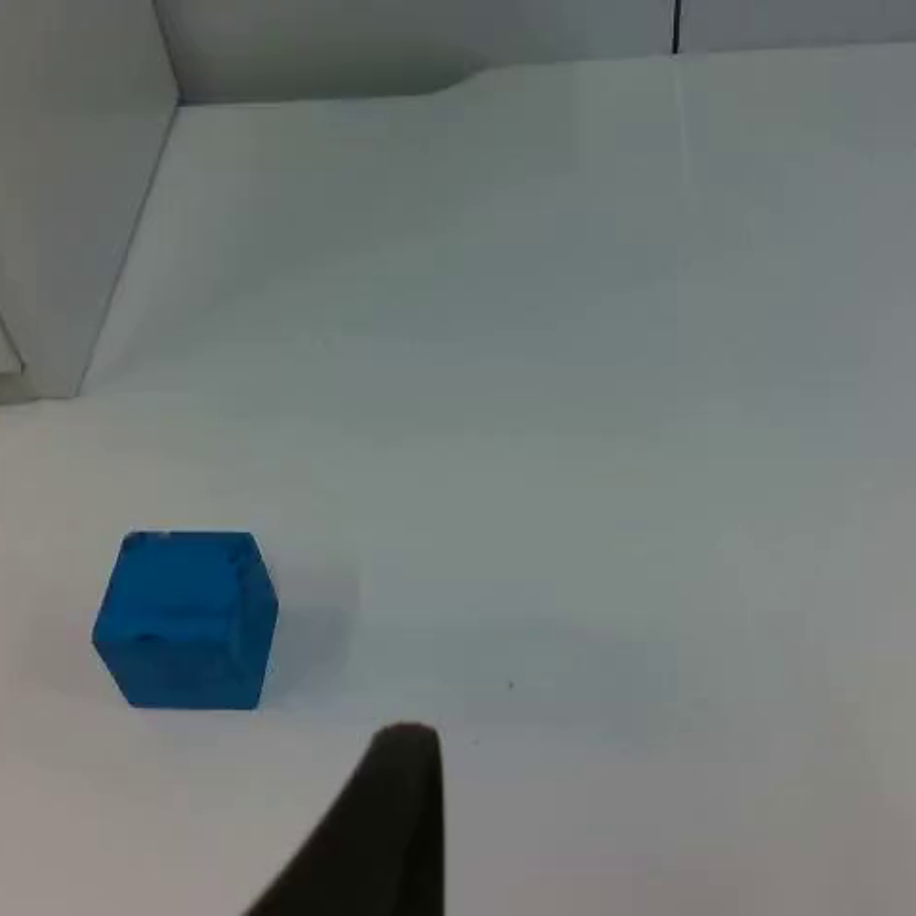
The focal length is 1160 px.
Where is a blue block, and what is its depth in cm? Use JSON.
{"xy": [186, 619], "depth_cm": 41.9}
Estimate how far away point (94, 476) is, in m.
0.535
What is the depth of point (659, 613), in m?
0.469
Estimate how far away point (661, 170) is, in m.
0.664
